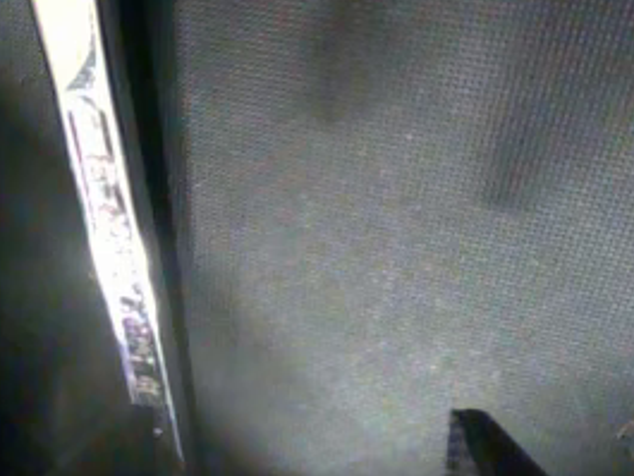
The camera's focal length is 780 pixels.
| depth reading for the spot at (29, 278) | 14.3 cm. |
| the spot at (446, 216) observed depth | 11.4 cm. |
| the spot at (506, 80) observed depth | 10.1 cm. |
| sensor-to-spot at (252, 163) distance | 11.8 cm. |
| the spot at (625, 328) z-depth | 11.6 cm. |
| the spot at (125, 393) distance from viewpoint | 15.0 cm. |
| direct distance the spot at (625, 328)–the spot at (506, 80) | 4.2 cm. |
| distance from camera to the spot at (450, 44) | 10.0 cm. |
